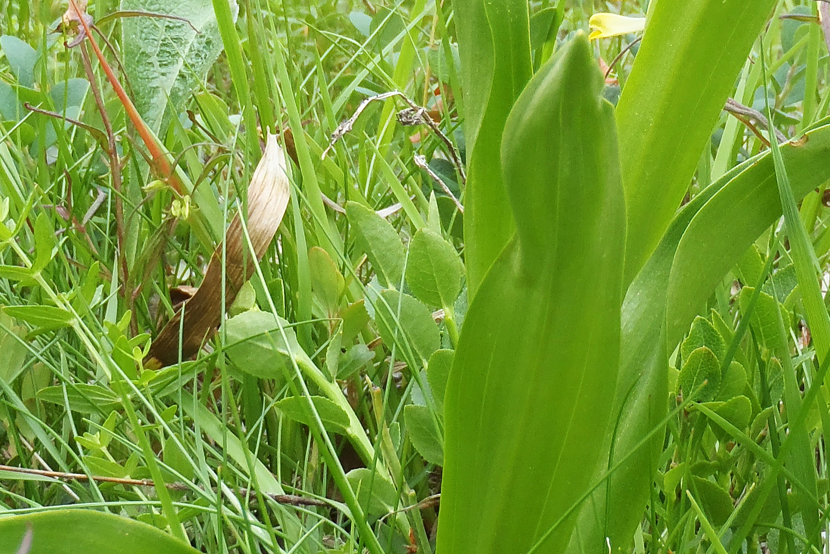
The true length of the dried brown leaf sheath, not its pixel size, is 5.4 cm.
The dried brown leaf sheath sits 36.9 cm from the camera.
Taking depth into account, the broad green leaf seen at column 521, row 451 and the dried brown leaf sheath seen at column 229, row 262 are 12.8 cm apart.
